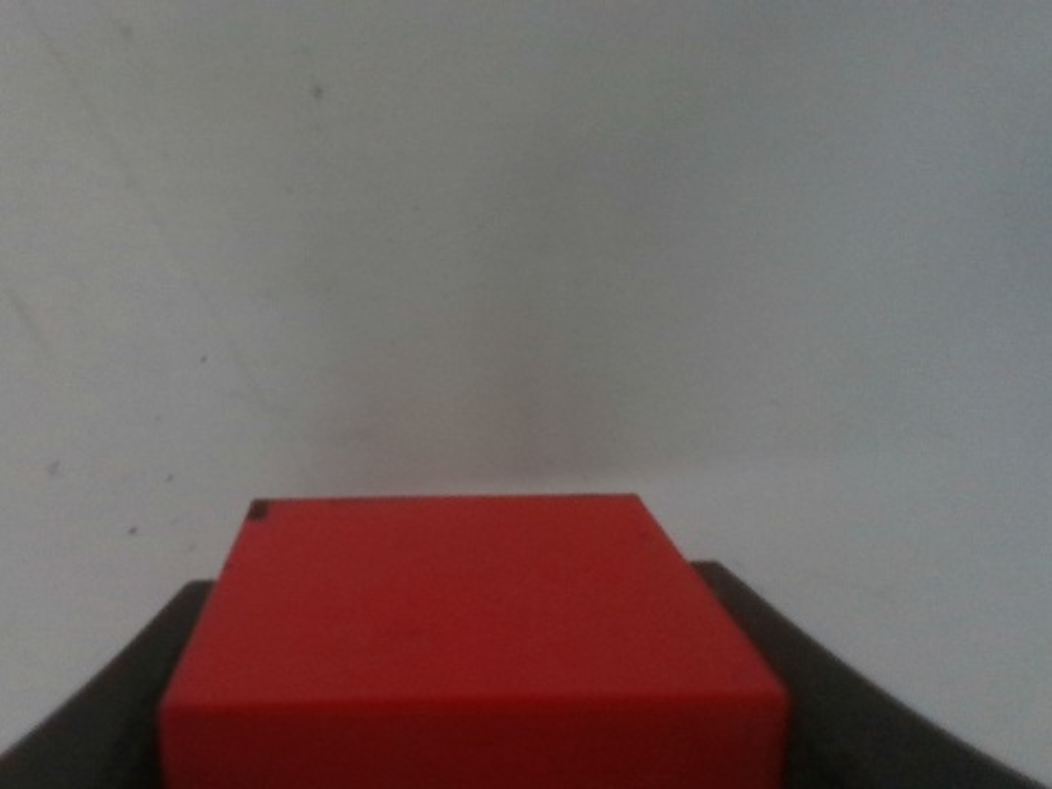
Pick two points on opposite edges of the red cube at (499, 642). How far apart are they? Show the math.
Real size ≈ 5.4 cm
Edge pixels: (191, 642), (746, 642)
Apparent size = 746 − 191 = 555 px
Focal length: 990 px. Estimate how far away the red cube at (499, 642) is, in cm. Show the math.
Distance from the camera = focal length × real size ÷ apparent size = 990 × 5.4 ÷ 555 = 9.6 cm
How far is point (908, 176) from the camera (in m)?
0.16
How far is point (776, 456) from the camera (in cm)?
17.1
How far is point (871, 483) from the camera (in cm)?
17.3
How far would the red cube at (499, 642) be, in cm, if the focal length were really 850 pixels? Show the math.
Distance from the camera = focal length × real size ÷ apparent size = 850 × 5.4 ÷ 555 = 8.3 cm
